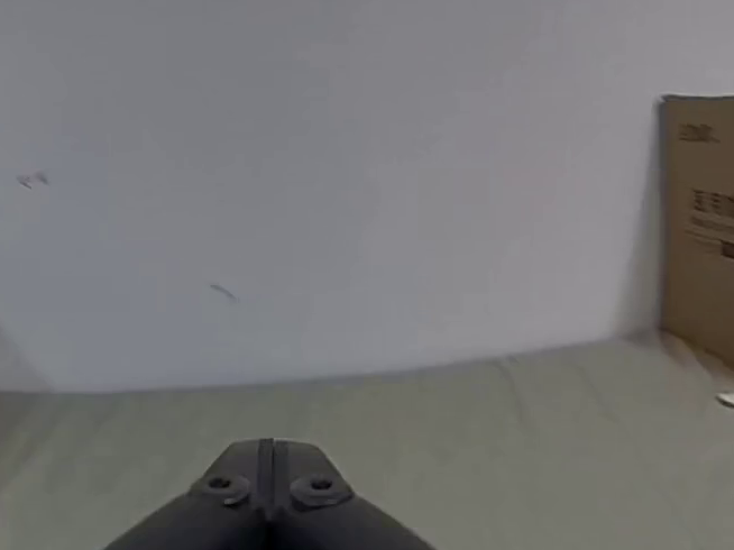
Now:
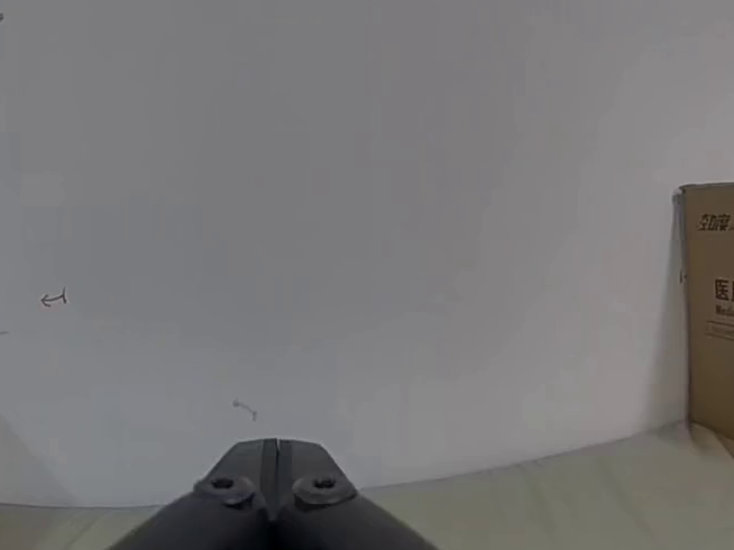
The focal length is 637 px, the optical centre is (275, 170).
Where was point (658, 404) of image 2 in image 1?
[631, 308]
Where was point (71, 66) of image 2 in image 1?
out of view
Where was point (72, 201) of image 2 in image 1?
[53, 80]
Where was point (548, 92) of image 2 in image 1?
out of view
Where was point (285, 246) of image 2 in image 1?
[269, 128]
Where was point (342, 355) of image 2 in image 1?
[323, 240]
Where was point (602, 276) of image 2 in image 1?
[582, 177]
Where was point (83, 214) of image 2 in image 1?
[64, 94]
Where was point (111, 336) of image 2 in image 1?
[91, 217]
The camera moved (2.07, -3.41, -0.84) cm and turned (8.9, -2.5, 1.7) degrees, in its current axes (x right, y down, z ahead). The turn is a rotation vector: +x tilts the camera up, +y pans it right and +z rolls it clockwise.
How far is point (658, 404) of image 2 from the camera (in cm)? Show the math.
Same point in image 1: (631, 308)
Lens distortion: too large to triangulate
Estimated depth ≈ 111.1 cm
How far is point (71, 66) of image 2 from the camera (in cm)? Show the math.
Same point in image 1: out of view, so can't triangulate
Estimated depth ≈ 114.0 cm
